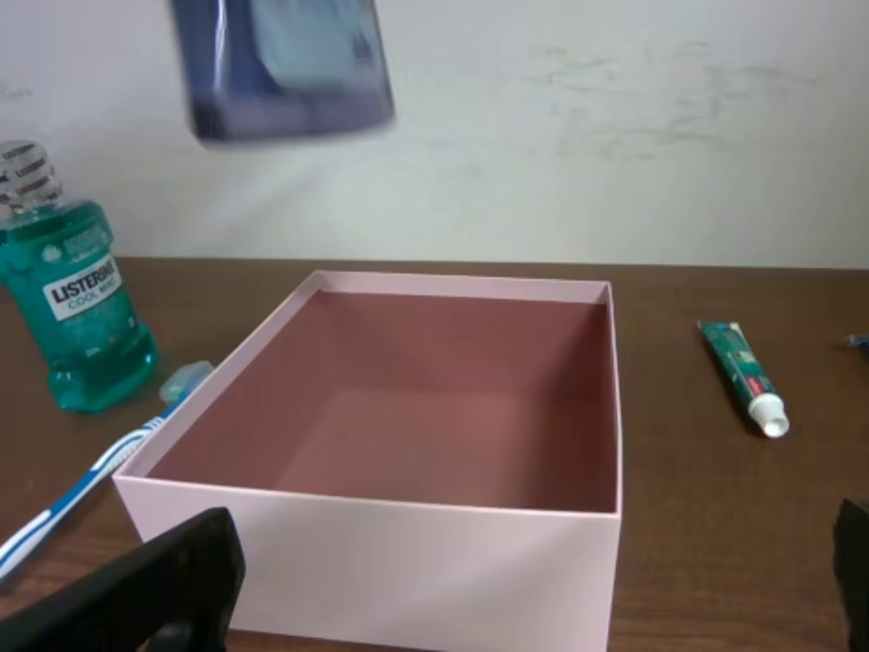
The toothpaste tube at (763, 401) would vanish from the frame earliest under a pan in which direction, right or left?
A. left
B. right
A.
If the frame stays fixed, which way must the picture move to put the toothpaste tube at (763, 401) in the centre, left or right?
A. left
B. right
A.
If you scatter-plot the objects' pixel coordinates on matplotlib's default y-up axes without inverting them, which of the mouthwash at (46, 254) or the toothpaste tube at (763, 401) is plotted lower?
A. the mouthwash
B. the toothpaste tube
A.
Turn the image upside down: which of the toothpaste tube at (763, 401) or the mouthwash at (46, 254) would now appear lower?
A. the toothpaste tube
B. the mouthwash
B.
